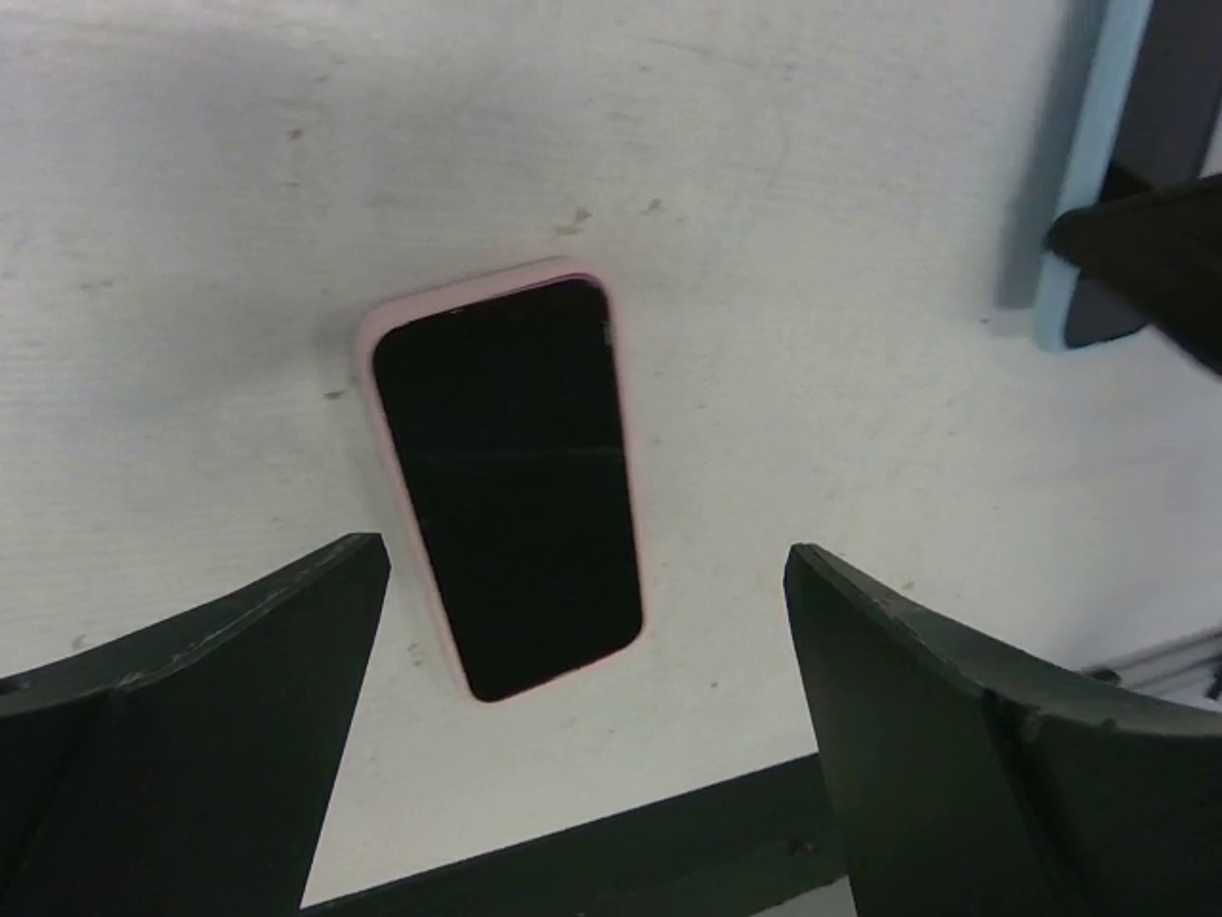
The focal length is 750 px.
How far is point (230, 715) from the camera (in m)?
0.090
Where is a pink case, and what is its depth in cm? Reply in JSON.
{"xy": [367, 344], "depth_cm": 19.5}
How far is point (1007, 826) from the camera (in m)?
0.067
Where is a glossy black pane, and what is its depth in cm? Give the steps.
Position in the image: (506, 488)
Endpoints: (417, 520), (625, 463)
Size in the image = √((625 - 417)² + (520 - 463)²) = 216 px
Real size ≈ 6.8 cm
Distance from the camera = focal length × real size / size in the image = 750 × 6.8 / 216 = 23.6 cm
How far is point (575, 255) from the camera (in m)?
0.217
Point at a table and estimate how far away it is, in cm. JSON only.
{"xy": [802, 172], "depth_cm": 23.8}
